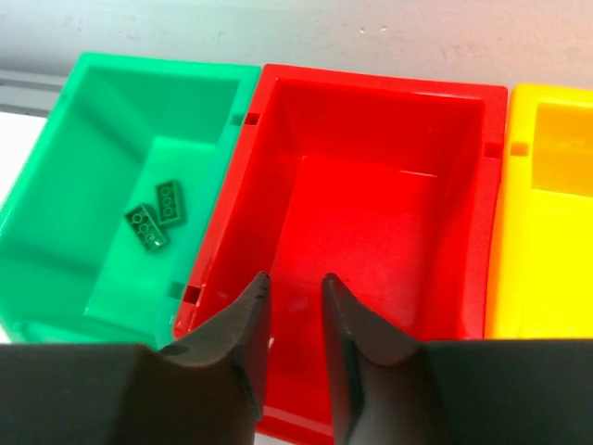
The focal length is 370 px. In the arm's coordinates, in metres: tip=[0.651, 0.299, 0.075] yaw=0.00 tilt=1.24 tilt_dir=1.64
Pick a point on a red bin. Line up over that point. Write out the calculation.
Red bin: at (371, 111)
Going straight down, the gripper lands at: (320, 312)
Error right in the image ≈ 0.037 m
Error up in the image ≈ 0.092 m
Image right, in the arm's axes = (cos(yaw), sin(yaw)) = (cos(0.00), sin(0.00)) = (1.000, 0.000)
Image up, in the arm's axes = (-sin(yaw), cos(yaw)) = (0.000, 1.000)
Move = error right × image right + error up × image up = 0.037 × (1.000, 0.000) + 0.092 × (0.000, 1.000) = (0.037, 0.092) m
Target = tip + move = (0.651, 0.299) + (0.037, 0.092) = (0.688, 0.391) m
Length of the move = √(0.037² + 0.092²) = 0.099 m
Lined up already (within 0.02 m)? 0.099 ≥ 0.02, so no
